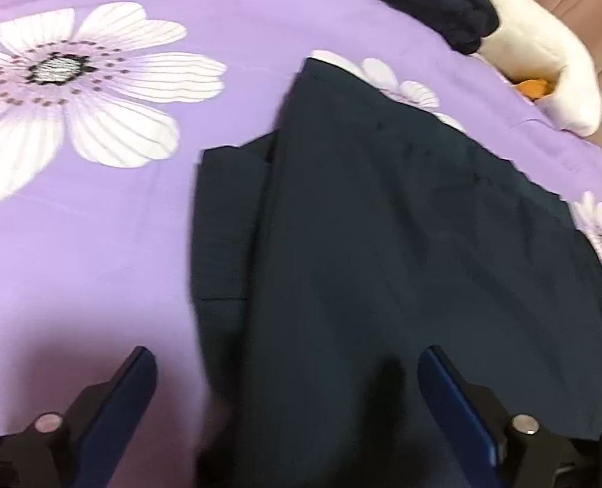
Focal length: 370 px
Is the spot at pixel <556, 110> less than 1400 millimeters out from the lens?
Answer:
yep
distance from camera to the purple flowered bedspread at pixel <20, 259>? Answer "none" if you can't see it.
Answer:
Looks like 124 millimeters.
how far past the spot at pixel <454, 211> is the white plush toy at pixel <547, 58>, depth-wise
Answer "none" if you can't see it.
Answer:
The white plush toy at pixel <547, 58> is farther by 315 millimeters.
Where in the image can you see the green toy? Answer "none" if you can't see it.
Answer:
none
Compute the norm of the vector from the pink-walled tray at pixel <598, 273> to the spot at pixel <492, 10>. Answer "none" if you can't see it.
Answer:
none
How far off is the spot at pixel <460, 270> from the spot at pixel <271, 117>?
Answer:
Close to 171 millimeters.
